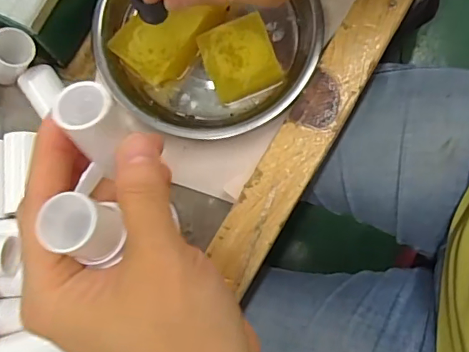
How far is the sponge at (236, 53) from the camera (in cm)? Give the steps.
Edge pixels: (227, 21), (257, 94)
Physical size ≈ 4.7 cm
Apparent size = √((257 − 227)² + (94 − 21)²) = 79 px
Focal length ≈ 490 px
Depth = focal length × physical size ÷ apparent size = 490 × 4.7 ÷ 79 = 29.2 cm
